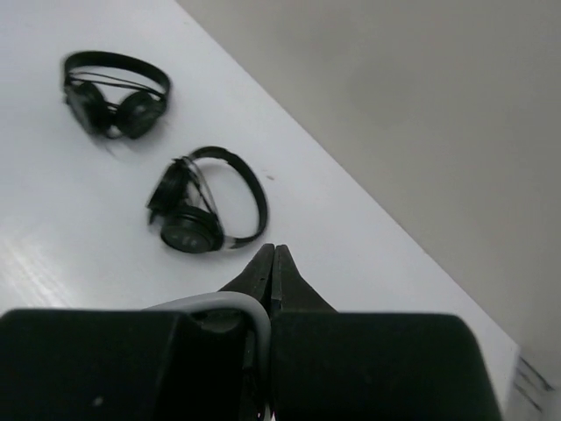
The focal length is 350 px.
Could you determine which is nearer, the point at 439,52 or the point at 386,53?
the point at 439,52

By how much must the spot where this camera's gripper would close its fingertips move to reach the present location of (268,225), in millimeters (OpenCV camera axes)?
(-24, 8, 377)

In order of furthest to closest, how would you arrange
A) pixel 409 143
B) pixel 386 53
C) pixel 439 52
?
pixel 409 143
pixel 386 53
pixel 439 52

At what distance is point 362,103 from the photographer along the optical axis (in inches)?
21.85

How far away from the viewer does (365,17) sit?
1.569 ft

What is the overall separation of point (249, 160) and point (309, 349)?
554mm

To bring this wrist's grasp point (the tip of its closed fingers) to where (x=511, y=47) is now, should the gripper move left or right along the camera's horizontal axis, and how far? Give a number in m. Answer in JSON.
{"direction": "right", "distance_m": 0.263}

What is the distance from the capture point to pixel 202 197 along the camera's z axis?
44.1 centimetres

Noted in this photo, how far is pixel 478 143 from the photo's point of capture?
472 mm

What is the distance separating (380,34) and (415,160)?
0.194 metres

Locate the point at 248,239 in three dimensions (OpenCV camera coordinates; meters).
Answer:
(-0.054, 0.043, 0.470)

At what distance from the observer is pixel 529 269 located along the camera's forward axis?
52.2 centimetres

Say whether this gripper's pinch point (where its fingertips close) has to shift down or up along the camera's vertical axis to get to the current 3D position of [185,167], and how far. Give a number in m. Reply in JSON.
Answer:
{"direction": "up", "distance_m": 0.072}

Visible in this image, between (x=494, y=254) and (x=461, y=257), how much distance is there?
0.055 m

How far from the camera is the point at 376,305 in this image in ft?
1.756

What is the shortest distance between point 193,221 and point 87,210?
14.1 centimetres

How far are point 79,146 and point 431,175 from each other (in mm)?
521

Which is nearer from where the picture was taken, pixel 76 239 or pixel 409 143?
pixel 76 239

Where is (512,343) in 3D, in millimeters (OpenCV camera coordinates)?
(403, 243, 612)

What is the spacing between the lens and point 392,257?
0.597 metres

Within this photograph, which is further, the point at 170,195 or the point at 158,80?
the point at 158,80

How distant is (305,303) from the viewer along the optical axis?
0.083 meters

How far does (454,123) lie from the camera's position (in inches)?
18.87

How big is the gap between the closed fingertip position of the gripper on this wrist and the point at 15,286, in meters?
0.361

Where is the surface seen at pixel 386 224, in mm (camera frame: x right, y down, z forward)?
(179, 31, 628)

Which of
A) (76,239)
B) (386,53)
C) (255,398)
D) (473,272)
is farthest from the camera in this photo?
(473,272)

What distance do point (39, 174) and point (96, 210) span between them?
0.083 metres
